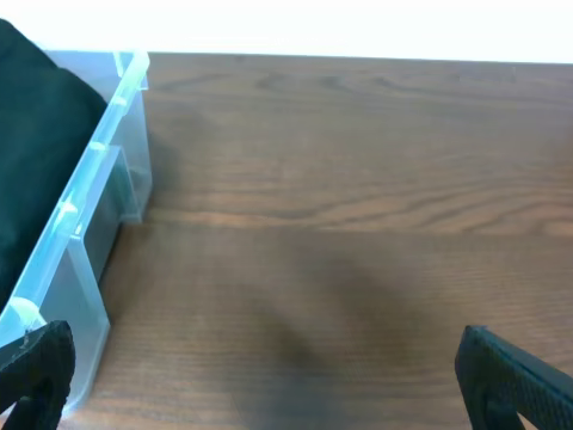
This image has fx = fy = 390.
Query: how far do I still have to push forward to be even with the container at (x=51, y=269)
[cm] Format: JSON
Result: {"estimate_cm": 7.9}
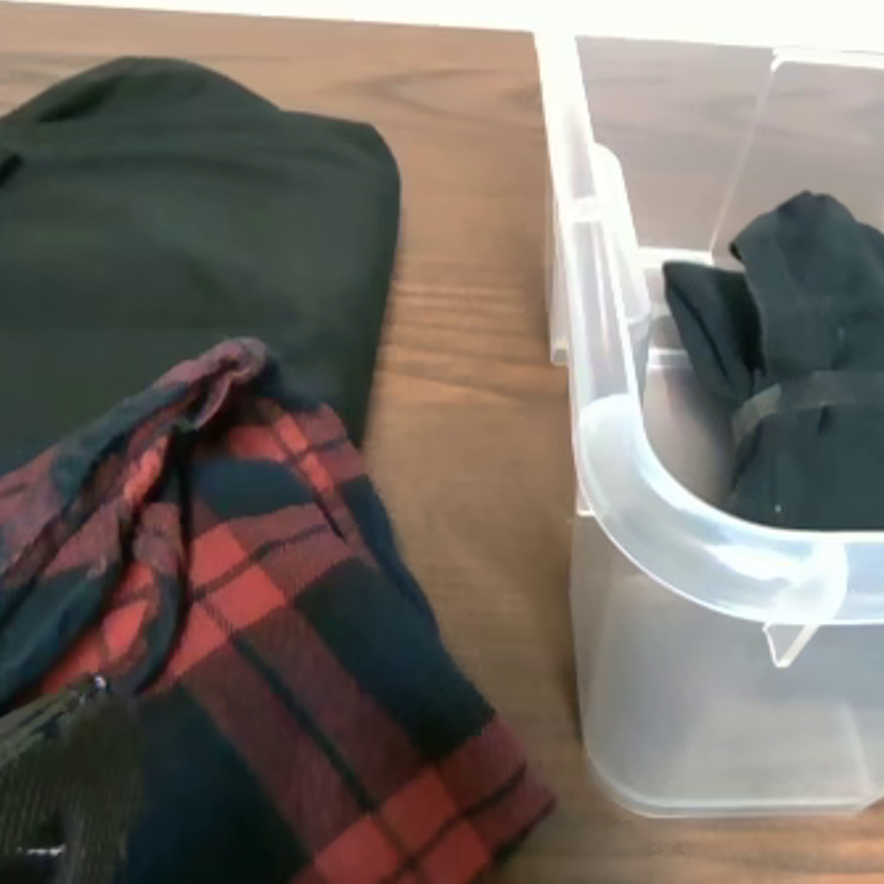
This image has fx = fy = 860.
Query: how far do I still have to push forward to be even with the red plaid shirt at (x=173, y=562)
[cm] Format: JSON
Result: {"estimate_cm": 8.6}
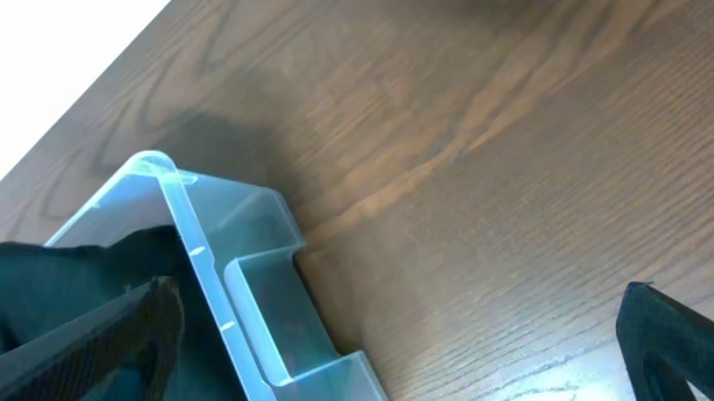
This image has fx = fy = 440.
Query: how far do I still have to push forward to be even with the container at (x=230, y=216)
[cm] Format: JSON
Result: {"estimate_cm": 21.1}
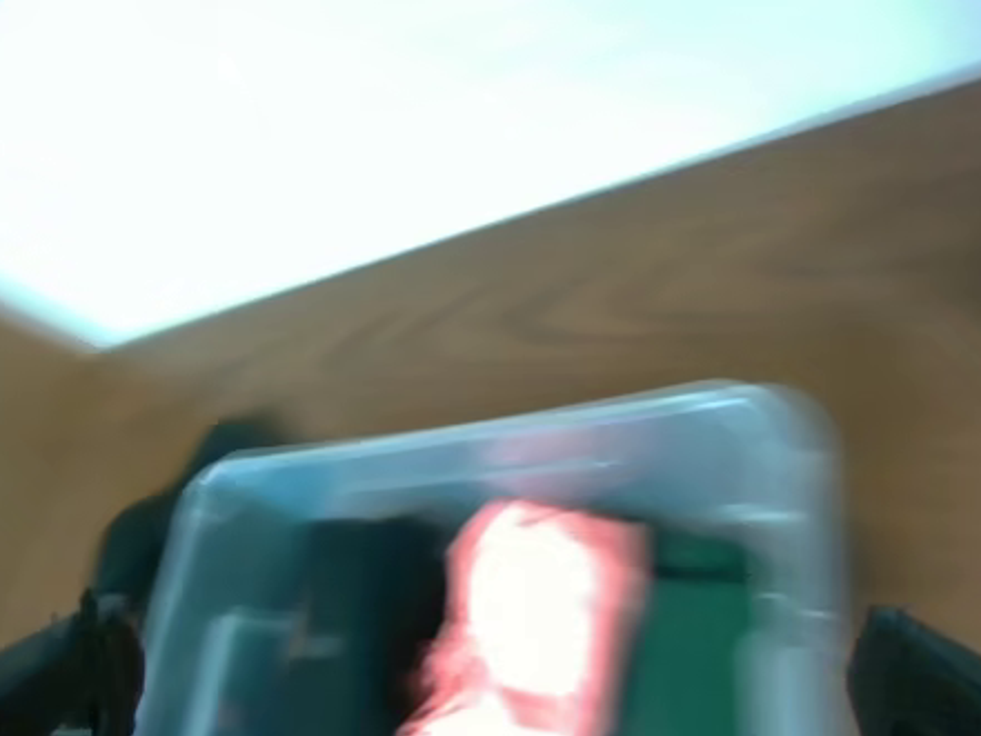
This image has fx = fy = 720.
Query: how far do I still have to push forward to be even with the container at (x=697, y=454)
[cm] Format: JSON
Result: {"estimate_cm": 20.9}
